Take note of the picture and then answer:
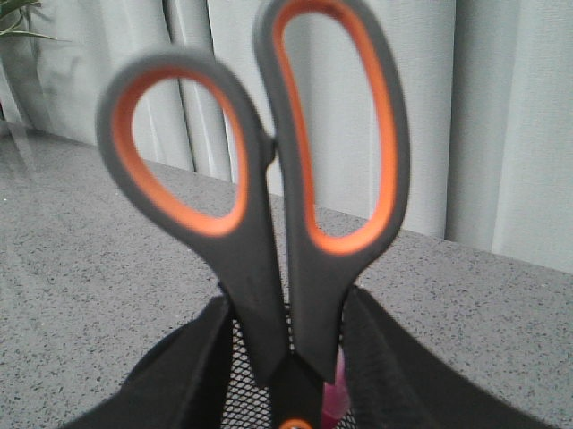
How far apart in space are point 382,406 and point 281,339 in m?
0.030

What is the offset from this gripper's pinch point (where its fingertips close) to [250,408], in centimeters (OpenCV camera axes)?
(-2.2, 7.7, 11.9)

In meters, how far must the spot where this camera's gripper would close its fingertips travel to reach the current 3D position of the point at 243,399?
0.146

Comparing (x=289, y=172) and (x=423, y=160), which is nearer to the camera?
(x=289, y=172)

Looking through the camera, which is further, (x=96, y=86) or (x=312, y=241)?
(x=96, y=86)

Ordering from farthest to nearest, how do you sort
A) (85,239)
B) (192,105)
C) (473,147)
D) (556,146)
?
(192,105)
(85,239)
(473,147)
(556,146)

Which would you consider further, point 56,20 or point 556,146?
point 56,20

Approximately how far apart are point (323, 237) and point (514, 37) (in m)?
0.296

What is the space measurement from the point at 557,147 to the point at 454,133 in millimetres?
86

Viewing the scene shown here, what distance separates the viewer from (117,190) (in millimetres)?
541

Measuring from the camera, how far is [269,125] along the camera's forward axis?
1.552ft

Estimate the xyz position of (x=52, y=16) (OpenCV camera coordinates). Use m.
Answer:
(-0.341, -0.271, 0.635)

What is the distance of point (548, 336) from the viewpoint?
0.283 m

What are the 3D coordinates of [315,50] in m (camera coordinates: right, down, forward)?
(0.026, -0.159, 0.452)

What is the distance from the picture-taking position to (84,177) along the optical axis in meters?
0.589

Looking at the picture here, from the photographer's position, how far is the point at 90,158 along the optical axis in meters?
0.661

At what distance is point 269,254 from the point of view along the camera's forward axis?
3.96 inches

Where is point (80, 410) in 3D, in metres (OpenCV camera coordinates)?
(-0.119, 0.116, 0.250)

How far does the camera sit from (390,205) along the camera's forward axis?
102mm

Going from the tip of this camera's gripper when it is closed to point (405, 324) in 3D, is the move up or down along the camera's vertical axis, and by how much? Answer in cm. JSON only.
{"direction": "down", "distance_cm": 5.0}

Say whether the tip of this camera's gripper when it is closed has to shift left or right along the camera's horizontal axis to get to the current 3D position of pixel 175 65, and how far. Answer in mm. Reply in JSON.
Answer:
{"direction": "left", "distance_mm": 23}

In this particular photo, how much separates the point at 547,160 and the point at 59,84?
690mm

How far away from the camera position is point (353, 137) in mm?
443

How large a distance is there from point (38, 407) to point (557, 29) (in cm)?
39.1

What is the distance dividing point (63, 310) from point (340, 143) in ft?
0.972

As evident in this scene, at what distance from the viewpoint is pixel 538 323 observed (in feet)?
0.967

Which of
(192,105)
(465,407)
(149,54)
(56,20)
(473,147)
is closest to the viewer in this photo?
(465,407)
